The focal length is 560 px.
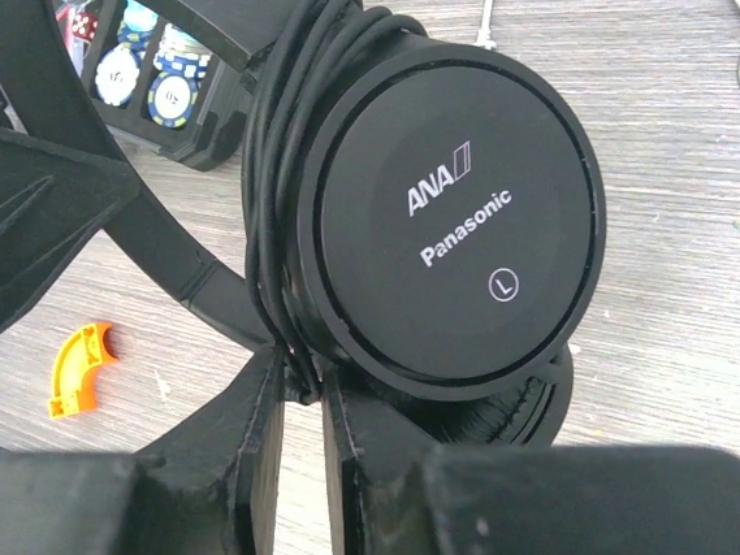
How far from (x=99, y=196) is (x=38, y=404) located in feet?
1.16

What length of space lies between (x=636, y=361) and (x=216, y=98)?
0.29 m

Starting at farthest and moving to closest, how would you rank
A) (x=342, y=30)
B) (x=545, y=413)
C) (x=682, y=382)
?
(x=682, y=382)
(x=545, y=413)
(x=342, y=30)

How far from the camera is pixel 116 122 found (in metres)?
0.37

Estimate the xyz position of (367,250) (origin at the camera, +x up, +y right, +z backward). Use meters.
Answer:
(0.006, -0.001, -0.117)

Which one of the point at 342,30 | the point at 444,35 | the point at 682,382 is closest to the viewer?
the point at 342,30

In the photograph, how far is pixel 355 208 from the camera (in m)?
0.12

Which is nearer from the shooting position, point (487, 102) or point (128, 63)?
point (487, 102)

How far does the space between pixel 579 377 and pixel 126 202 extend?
249 mm

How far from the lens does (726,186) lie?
11.88 inches

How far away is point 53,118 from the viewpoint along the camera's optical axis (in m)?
0.17

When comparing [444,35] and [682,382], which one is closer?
[682,382]

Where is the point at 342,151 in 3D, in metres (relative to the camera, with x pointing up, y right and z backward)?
(0.025, -0.006, -0.114)

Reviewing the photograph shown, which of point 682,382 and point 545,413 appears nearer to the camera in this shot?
point 545,413

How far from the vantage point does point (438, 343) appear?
124 millimetres

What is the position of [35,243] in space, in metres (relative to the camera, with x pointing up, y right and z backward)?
(0.011, -0.106, -0.168)

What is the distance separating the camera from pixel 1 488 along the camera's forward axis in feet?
0.10

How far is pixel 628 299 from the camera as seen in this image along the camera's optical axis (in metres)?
0.31

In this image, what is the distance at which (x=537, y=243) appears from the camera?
131 mm

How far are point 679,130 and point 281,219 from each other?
0.27 metres

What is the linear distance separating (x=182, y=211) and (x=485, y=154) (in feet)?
1.09

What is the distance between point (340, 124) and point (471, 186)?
0.03 meters

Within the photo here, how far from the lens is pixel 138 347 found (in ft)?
1.37
